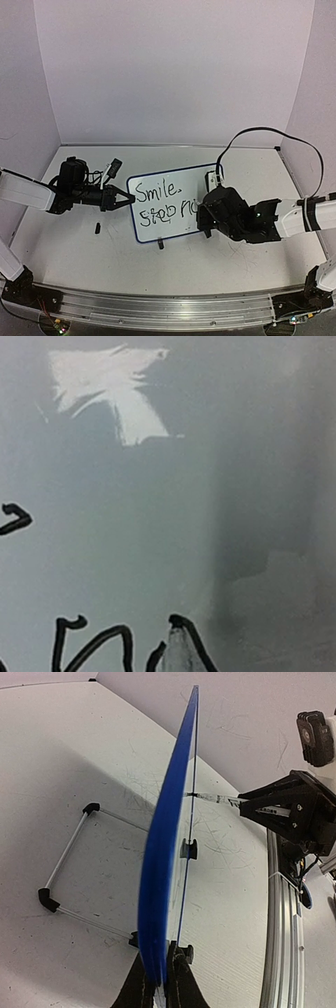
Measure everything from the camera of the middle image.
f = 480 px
Give me the depth of the spot at (303, 595).
(a) 3.9 centimeters
(b) 12.8 centimeters
(c) 7.1 centimeters
=> (b)
What's the z-distance of the spot at (2, 470) from the camera?
(a) 4.2 centimeters
(b) 12.6 centimeters
(c) 7.2 centimeters
=> (b)
Report the point-to-point distance between the spot at (335, 483) and the spot at (176, 408).
(a) 4.4 centimeters
(b) 8.6 centimeters
=> (a)
Work out how far the spot at (267, 556) is from the spot at (253, 454).
(a) 2.8 centimeters
(b) 5.9 centimeters
=> (a)
the spot at (253, 454) further than 5 centimeters from cam
(a) Yes
(b) No
=> (a)
Quick check: how far is the spot at (303, 595) from the spot at (2, 470)?
(a) 5.6 centimeters
(b) 9.0 centimeters
=> (b)
Report the depth value at the spot at (335, 483).
(a) 11.6 centimeters
(b) 23.9 centimeters
=> (a)
